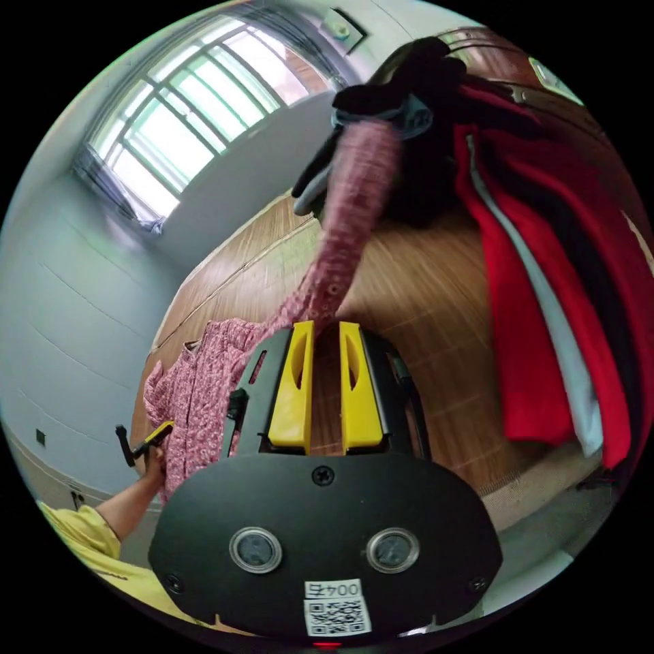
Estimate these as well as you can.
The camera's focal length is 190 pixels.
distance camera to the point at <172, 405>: 17.9 inches
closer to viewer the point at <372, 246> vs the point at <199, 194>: the point at <372, 246>
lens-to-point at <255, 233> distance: 34.9 inches
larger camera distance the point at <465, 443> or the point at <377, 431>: the point at <465, 443>
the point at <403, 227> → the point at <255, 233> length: 32.1 inches
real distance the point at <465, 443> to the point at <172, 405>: 28.1 inches
